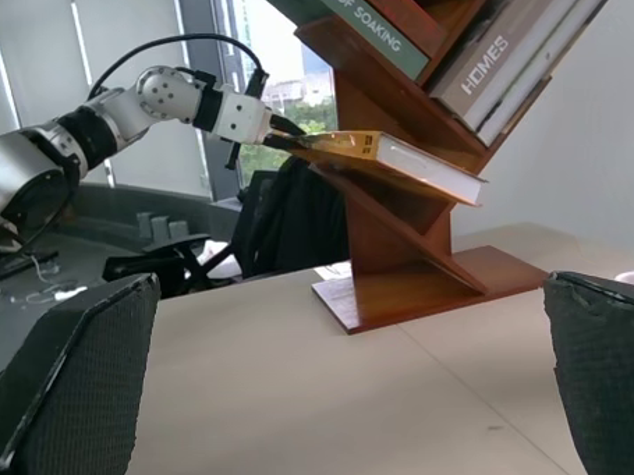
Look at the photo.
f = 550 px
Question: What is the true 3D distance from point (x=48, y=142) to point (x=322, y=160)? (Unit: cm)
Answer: Roughly 28.2 cm in a straight line.

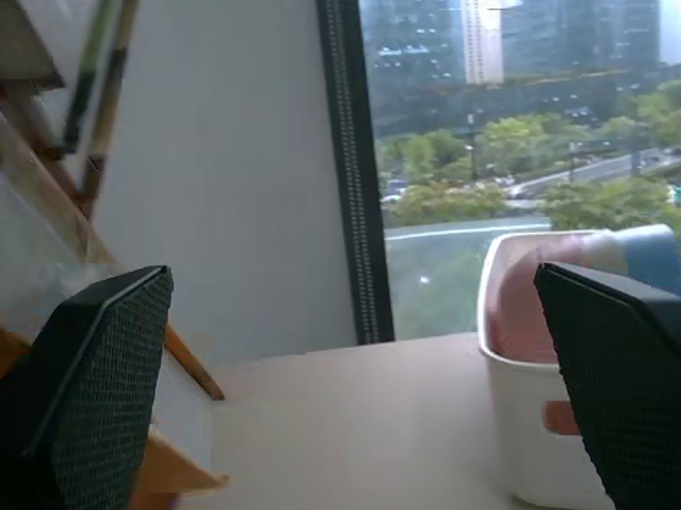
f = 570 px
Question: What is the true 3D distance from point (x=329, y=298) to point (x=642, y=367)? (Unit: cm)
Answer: Roughly 75.1 cm in a straight line.

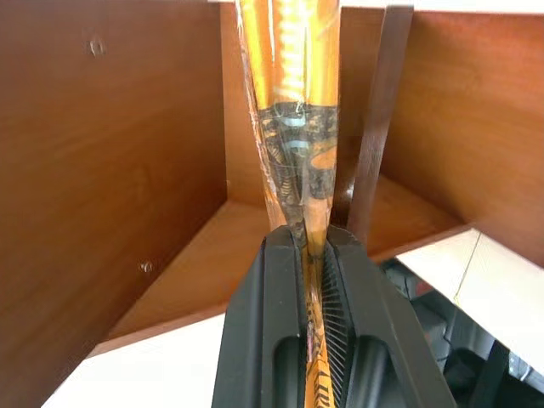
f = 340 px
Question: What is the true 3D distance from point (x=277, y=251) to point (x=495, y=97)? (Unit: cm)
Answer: Roughly 25.8 cm in a straight line.

